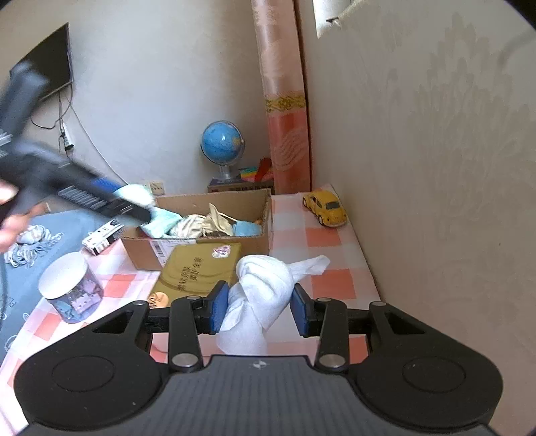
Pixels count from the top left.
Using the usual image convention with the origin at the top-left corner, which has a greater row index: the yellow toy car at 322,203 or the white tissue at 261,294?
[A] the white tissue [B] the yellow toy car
A

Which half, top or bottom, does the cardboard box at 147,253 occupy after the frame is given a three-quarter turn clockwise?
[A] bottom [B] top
A

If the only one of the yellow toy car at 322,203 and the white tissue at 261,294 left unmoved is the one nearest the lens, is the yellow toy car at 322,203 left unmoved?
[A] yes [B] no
B

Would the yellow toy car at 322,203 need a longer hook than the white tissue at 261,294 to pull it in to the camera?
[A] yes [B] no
A

